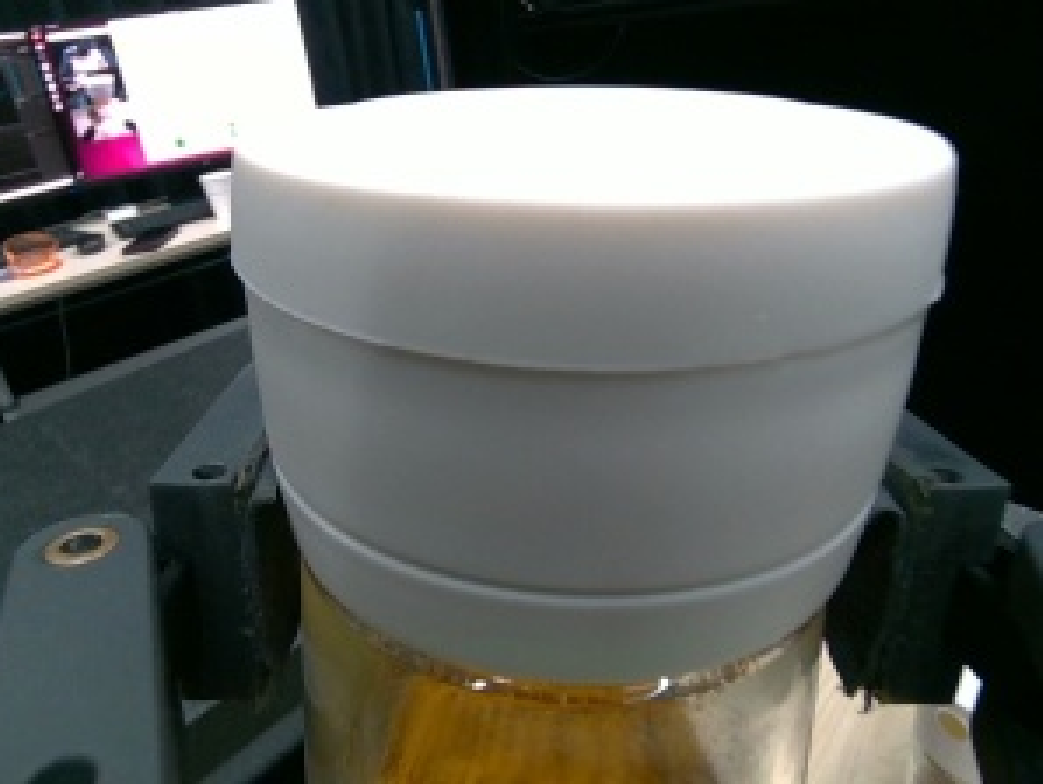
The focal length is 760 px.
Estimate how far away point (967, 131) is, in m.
0.960
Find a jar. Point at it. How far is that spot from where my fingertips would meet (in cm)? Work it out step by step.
Where the fingertips would meet: at (541, 415), depth ≈ 11.4 cm
Jar: at (593, 379), depth ≈ 4.9 cm
Forward = object depth - fingertip depth = 4.9 - 11.4 = -6.5 cm
Right of the fingertips ≈ -0.2 cm
Down from the fingertips ≈ -0.6 cm
Distance = √(forward² + right² + down²) = √((-6.5)² + (-0.2)² + (-0.6)²) = 6.5 cm
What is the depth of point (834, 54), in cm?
103.5
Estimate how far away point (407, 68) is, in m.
2.494
